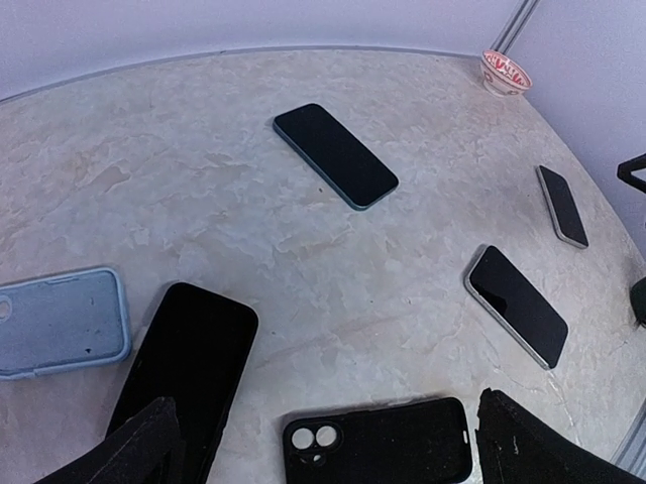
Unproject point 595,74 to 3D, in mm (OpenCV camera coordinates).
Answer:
(570, -355, 539)

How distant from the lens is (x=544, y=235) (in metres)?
0.42

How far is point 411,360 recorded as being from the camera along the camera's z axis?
0.28 metres

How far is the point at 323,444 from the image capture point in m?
0.23

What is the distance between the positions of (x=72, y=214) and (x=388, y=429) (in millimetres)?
328

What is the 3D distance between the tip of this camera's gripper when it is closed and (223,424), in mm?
163

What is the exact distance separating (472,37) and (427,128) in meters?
0.41

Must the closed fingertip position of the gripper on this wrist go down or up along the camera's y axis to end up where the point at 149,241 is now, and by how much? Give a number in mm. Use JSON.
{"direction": "up", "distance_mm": 52}

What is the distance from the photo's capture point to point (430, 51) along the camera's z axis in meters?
0.64

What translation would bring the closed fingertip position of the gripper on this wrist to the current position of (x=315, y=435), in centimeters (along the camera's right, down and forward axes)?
(-0.8, 9.0, 14.1)

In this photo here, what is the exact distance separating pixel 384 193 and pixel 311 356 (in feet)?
0.61

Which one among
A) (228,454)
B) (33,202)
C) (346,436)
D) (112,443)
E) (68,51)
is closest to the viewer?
(112,443)

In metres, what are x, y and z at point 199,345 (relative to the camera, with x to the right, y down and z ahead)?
(-0.091, 0.075, 0.243)

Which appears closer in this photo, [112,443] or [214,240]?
[112,443]

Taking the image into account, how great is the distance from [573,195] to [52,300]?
712 millimetres

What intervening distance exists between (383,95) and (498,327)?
1.137 ft

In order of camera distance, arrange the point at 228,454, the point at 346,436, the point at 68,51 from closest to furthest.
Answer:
the point at 228,454
the point at 346,436
the point at 68,51

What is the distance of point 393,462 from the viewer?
0.766 ft

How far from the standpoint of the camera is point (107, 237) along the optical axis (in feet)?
0.89

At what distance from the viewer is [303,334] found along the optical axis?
0.28 meters

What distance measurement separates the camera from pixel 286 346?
0.874 feet

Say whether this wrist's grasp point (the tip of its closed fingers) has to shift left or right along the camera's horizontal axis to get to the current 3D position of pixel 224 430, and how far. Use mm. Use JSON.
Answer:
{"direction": "left", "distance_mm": 72}

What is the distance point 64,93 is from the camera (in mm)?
337

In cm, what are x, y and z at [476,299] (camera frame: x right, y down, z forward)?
(15.4, 5.8, 33.6)

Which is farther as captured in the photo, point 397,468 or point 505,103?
point 505,103

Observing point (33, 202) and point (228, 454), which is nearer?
point (228, 454)

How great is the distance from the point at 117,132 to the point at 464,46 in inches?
28.59
